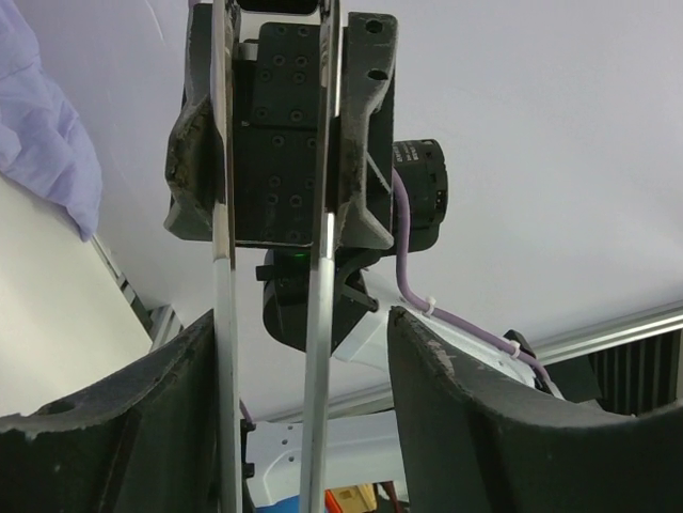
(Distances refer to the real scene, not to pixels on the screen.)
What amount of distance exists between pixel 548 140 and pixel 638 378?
3.08 meters

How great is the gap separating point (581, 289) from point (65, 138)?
75.8 centimetres

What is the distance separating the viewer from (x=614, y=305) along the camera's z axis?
0.78 m

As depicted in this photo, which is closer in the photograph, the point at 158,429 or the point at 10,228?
the point at 158,429

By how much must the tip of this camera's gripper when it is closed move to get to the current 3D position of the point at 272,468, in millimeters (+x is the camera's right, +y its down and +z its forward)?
(-53, 177, 272)

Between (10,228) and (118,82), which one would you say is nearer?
(10,228)

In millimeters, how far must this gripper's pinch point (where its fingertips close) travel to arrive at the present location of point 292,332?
151

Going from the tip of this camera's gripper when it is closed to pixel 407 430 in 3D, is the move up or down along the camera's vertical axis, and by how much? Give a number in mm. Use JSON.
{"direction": "down", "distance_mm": 25}

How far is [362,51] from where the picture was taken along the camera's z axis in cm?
17.5

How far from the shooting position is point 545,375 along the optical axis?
1.338ft

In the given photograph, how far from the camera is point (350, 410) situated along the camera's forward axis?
78.7 cm

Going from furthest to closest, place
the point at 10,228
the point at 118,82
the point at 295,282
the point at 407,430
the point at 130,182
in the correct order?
the point at 130,182, the point at 118,82, the point at 10,228, the point at 295,282, the point at 407,430

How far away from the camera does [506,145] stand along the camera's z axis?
63.5cm

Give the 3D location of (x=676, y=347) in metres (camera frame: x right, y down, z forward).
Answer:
(1.913, 0.525, 2.741)

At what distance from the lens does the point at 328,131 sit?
135 mm

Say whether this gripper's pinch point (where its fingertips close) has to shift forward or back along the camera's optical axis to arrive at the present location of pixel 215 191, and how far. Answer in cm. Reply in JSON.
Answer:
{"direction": "back", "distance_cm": 2.0}

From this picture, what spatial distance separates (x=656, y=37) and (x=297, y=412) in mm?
769

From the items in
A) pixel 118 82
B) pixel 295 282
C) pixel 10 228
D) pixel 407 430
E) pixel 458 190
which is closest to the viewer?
pixel 407 430

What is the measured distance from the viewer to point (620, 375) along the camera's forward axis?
309.2cm

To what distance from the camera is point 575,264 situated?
0.74m

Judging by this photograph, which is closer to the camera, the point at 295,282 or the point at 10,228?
the point at 295,282

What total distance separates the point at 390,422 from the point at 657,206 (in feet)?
1.78

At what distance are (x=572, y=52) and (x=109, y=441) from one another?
0.67 m

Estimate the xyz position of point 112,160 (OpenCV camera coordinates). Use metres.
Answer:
(-0.303, -0.126, 0.589)

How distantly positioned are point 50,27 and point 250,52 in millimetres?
519

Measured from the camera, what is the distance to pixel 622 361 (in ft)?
9.99

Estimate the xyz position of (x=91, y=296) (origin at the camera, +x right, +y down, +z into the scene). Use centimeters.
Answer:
(-28.9, 4.6, 51.2)
